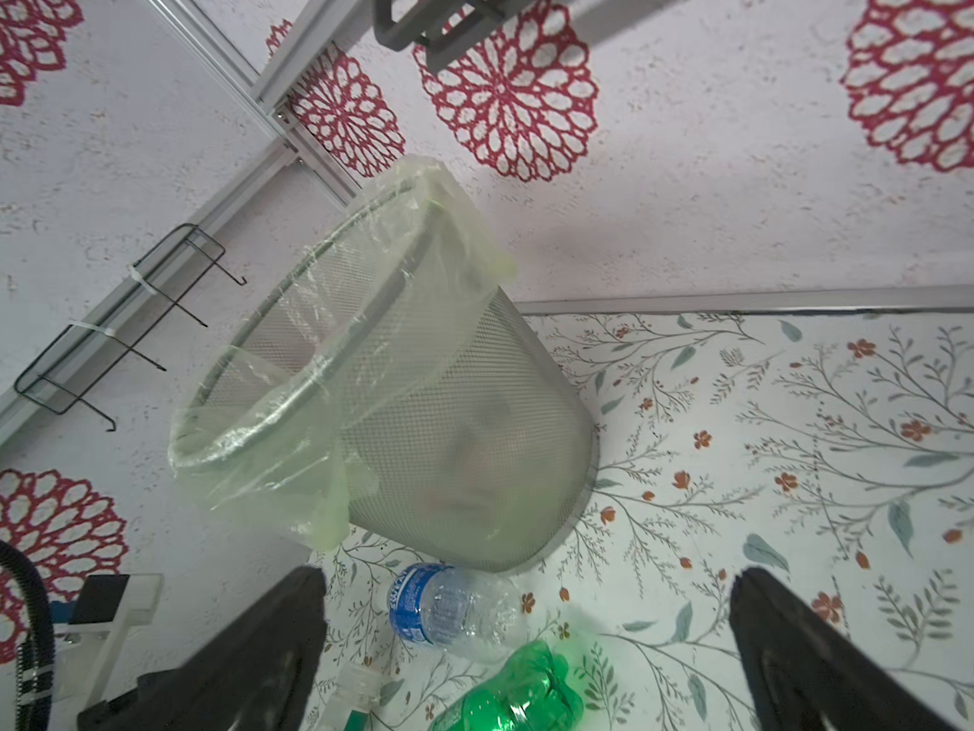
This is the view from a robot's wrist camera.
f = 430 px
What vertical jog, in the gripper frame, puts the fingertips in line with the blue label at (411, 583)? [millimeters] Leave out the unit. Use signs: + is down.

276

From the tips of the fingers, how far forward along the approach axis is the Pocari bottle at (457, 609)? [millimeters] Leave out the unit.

184

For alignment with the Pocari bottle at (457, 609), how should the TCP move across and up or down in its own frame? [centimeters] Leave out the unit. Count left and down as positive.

[6.8, 27.7]

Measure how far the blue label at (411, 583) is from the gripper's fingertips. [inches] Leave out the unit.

14.3

